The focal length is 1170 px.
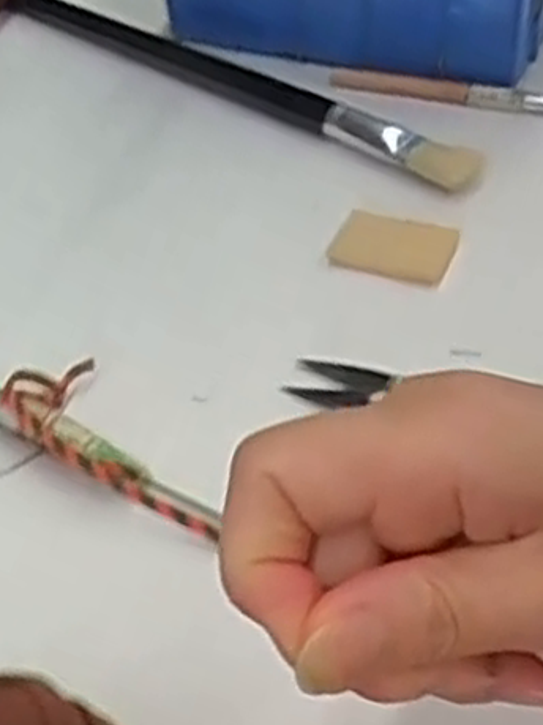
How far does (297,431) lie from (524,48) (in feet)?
1.252

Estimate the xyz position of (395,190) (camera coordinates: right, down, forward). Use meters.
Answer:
(0.053, -0.074, 0.504)

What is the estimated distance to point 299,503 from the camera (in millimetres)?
220

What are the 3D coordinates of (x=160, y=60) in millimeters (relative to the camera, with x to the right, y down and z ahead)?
(-54, -147, 592)

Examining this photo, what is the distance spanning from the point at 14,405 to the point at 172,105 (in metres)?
0.235

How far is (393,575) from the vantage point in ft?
0.723

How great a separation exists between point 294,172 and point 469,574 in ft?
1.145

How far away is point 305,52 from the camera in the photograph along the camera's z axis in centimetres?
59.1

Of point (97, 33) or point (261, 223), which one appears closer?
point (261, 223)

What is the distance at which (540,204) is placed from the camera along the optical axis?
1.843ft

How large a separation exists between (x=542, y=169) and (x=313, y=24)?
13.2cm

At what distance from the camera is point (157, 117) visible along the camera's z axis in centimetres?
59.2

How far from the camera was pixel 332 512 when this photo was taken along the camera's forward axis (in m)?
0.220

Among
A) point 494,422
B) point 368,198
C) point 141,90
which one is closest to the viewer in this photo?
point 494,422

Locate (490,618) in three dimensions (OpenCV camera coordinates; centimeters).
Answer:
(4.1, 4.9, 21.7)

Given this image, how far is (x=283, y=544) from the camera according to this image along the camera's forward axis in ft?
0.719

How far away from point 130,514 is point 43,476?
0.037 metres

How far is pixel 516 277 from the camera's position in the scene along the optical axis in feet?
1.968

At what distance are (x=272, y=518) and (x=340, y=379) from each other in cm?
19.9

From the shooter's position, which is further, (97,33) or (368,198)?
(97,33)

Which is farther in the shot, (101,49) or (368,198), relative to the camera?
(101,49)

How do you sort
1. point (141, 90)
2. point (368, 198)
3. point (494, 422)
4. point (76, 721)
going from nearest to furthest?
point (494, 422), point (76, 721), point (368, 198), point (141, 90)

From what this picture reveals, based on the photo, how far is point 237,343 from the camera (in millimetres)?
581
